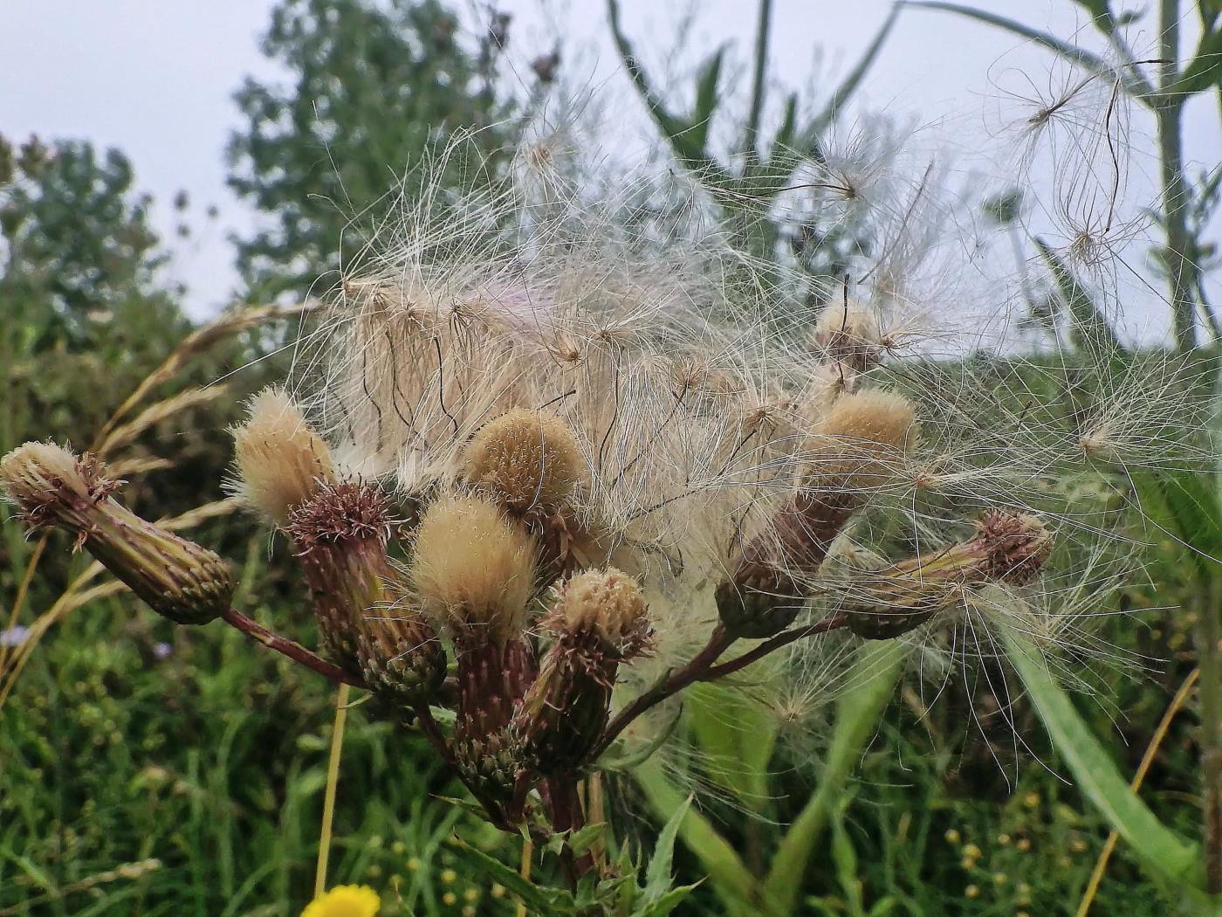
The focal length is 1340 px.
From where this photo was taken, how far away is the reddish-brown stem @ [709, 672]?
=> approximately 4.3 in
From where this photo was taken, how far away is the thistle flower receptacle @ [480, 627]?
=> approximately 4.2 in
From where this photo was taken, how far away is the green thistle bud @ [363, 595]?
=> approximately 4.3 in
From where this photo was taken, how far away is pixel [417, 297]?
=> approximately 4.9 in
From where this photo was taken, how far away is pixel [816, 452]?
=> approximately 4.2 in
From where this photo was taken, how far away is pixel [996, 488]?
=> approximately 4.4 in
